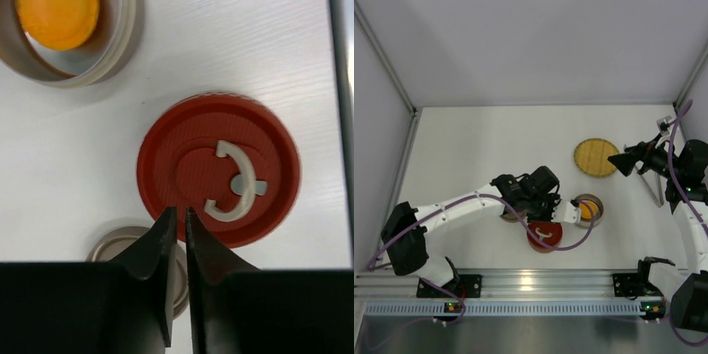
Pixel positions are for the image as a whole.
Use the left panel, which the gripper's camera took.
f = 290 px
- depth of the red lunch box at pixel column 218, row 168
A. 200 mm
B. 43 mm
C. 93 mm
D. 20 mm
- A.
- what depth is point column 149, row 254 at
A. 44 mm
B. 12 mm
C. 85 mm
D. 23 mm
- C.
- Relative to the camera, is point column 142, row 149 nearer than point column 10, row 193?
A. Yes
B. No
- A.
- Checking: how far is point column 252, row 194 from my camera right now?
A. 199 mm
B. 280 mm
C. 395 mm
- A.
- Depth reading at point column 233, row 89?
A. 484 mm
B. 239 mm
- B.
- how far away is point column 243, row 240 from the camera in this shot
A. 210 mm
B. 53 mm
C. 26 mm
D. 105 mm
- A.
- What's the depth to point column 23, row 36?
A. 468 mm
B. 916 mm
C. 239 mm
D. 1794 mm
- C.
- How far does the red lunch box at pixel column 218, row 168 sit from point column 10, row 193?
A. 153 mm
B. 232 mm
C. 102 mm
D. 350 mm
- B.
